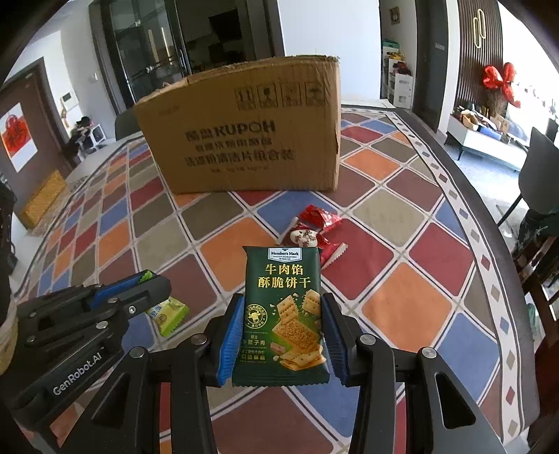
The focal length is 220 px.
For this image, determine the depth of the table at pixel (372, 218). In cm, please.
21.5 cm
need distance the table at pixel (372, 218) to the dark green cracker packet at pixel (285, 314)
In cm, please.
15.6 cm
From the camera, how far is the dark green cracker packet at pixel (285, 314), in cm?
10.9 cm
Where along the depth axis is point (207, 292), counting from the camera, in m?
0.183 m
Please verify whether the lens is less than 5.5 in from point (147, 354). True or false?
true
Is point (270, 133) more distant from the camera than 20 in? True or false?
false
